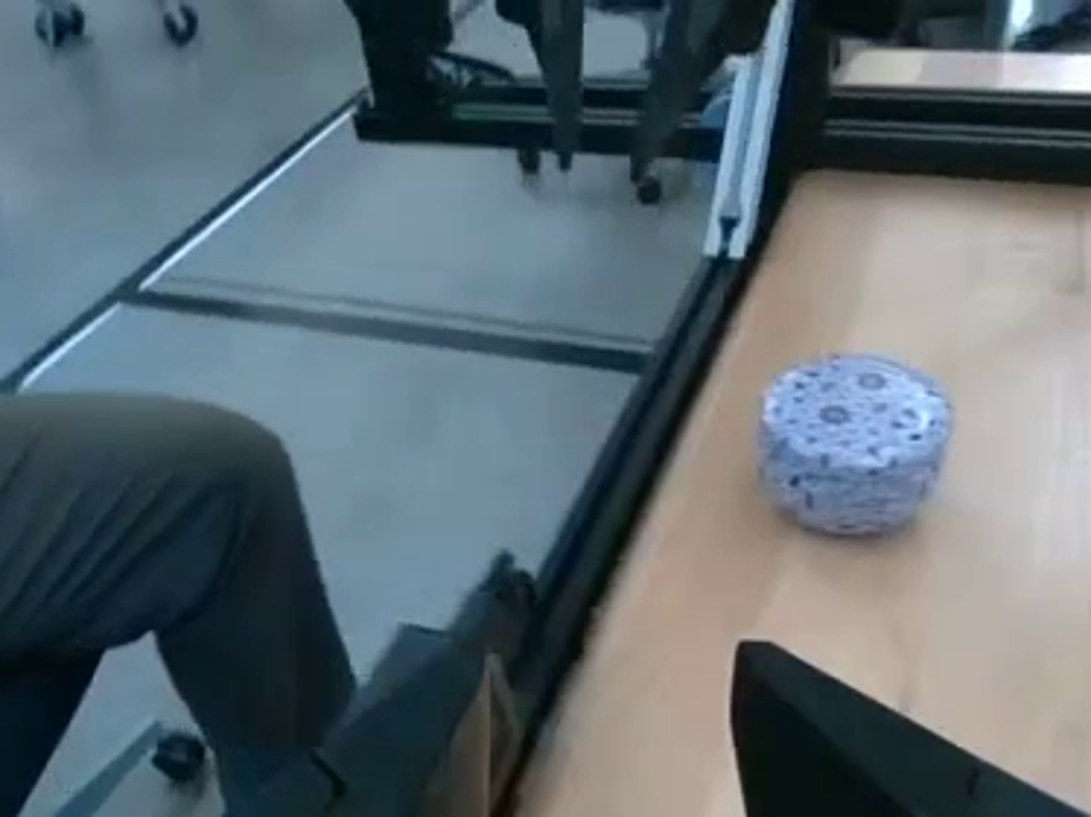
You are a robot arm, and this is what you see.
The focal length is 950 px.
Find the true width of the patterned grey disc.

Approx. 5.7 cm.

